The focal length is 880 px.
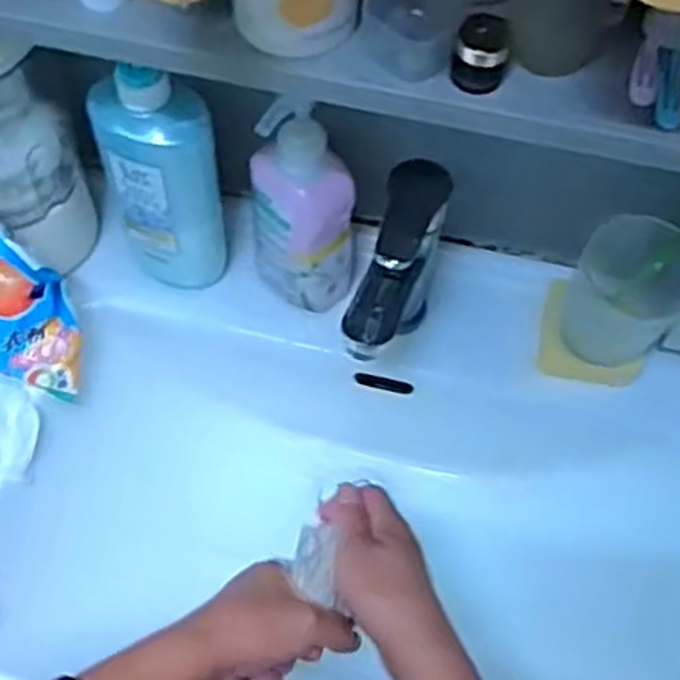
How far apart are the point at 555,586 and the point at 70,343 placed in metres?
0.450

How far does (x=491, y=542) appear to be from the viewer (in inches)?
30.50

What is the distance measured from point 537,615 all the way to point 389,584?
275 millimetres

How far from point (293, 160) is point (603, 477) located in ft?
1.165

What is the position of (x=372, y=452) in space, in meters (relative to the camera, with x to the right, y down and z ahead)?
(0.031, 0.107, 0.828)

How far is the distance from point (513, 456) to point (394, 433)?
0.370 feet

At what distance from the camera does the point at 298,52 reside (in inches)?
19.10

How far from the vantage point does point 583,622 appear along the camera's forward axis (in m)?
0.707

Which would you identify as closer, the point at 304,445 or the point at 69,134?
the point at 69,134

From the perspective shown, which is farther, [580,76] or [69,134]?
[69,134]

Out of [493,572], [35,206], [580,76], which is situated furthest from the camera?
[493,572]

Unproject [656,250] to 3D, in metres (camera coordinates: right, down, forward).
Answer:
(0.231, -0.063, 0.667)

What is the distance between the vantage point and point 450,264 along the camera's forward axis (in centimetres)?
78.1

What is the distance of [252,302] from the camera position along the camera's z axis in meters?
0.808

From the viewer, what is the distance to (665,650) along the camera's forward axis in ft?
2.119

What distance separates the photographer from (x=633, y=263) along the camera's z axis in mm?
670

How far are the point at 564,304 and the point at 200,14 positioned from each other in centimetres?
38.7

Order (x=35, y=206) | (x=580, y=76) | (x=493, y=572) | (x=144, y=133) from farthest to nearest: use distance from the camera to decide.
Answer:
(x=493, y=572)
(x=35, y=206)
(x=144, y=133)
(x=580, y=76)

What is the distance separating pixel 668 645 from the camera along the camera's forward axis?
64.5 cm

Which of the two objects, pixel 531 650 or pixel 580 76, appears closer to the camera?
pixel 580 76

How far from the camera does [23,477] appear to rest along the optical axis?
0.697 metres

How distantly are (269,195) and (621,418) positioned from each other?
0.334 m

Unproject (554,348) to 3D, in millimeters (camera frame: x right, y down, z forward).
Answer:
(178, 9, 749)
